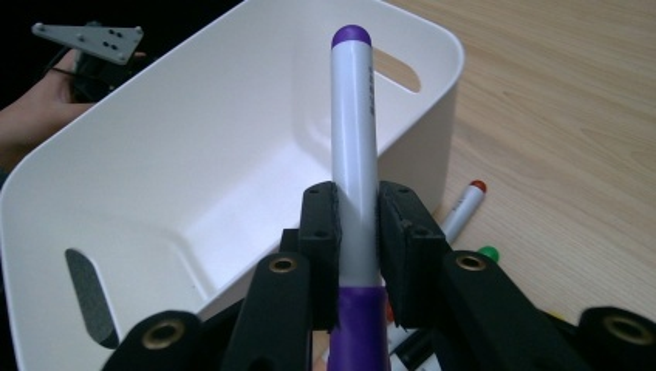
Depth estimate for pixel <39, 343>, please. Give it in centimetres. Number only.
15.7
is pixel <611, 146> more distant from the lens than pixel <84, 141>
yep
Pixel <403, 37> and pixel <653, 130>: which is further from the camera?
pixel <653, 130>
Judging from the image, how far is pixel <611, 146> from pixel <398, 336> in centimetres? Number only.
23.5
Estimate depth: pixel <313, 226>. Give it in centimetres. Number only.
7.6
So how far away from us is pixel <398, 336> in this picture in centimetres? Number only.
23.1
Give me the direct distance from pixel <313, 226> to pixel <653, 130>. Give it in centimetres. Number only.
33.9
